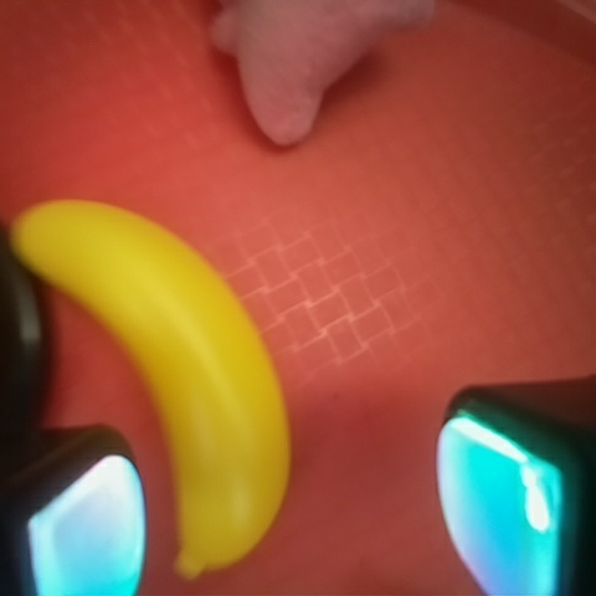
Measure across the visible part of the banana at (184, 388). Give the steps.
Real size ≈ 8.2 cm
Endpoints: (91, 203), (261, 538)
Apparent size = √((261 - 91)² + (538 - 203)²) = 376 px
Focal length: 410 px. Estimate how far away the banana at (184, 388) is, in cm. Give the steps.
Depth = focal length · real size / apparent size = 410 · 8.2 / 376 = 8.9 cm
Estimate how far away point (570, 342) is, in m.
0.121
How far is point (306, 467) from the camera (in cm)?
10.4
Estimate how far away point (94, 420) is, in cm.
9.8
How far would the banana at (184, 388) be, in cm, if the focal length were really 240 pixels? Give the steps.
Depth = focal length · real size / apparent size = 240 · 8.2 / 376 = 5.2 cm
